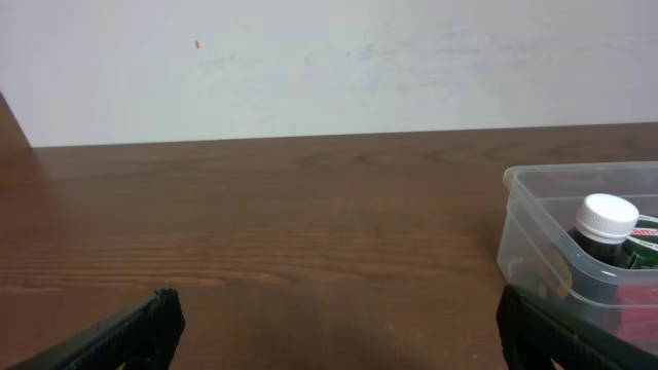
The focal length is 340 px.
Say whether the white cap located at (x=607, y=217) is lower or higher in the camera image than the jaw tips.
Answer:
Higher.
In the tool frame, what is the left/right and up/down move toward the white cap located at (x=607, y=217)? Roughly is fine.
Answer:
Right by 0.17 metres, down by 0.04 metres.
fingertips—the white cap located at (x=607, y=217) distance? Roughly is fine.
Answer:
0.21 metres.
